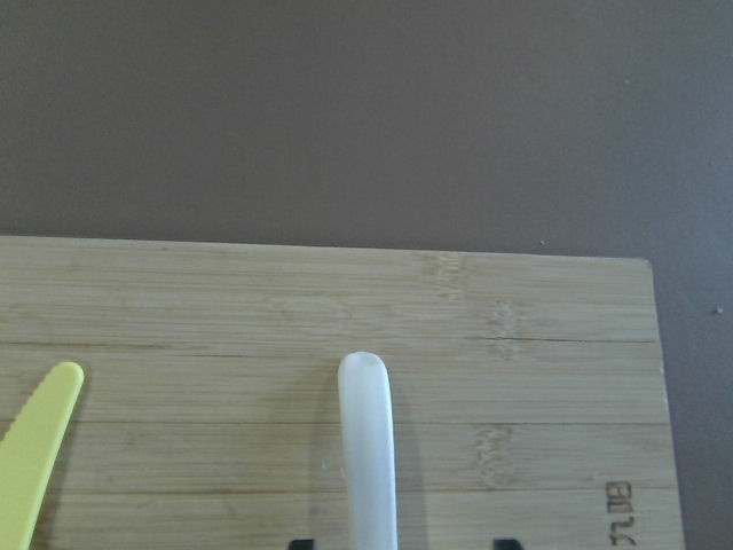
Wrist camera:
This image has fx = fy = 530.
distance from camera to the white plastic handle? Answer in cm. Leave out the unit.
18
